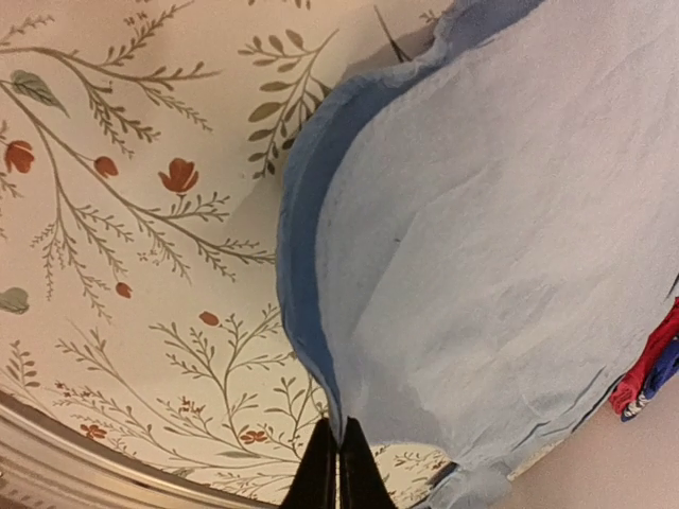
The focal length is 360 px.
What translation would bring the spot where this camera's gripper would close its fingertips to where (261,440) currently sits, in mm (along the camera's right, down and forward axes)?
(-45, 63, 101)

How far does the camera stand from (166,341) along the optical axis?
13.7cm

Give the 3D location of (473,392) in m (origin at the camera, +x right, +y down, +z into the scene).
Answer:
(0.105, 0.110, 0.250)

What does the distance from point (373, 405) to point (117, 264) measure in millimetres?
167

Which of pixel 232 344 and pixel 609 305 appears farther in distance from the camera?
pixel 609 305

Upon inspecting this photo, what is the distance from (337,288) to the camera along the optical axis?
15.1 cm

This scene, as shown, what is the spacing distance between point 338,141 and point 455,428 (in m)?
0.27

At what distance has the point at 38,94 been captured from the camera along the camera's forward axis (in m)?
0.08

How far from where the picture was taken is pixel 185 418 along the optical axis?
16.3cm

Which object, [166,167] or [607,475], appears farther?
[607,475]

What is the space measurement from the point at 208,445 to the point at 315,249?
0.14m

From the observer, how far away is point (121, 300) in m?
0.12

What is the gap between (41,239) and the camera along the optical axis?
3.85 inches

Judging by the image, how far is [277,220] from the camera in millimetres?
128

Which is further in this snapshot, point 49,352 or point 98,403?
point 98,403

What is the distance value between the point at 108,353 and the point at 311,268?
95mm

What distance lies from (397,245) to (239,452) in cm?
15.9

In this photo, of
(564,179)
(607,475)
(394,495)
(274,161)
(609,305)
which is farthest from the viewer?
(607,475)

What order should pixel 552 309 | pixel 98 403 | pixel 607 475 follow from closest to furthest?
1. pixel 98 403
2. pixel 552 309
3. pixel 607 475

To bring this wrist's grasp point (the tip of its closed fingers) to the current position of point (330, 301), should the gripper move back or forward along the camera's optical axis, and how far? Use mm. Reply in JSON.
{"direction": "forward", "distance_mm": 59}

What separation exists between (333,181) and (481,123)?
0.07 metres

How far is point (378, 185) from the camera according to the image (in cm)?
13.3

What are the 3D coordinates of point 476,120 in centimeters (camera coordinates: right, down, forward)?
(5.7, -5.2, 13.2)

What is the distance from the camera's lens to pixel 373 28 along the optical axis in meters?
0.10

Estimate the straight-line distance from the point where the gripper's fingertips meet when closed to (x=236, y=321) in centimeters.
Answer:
6.9

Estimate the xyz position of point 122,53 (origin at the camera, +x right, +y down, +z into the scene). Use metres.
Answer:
(-0.062, -0.057, 0.082)

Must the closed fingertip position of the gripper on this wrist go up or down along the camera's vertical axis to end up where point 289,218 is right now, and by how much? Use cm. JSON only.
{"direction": "up", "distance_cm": 6.3}
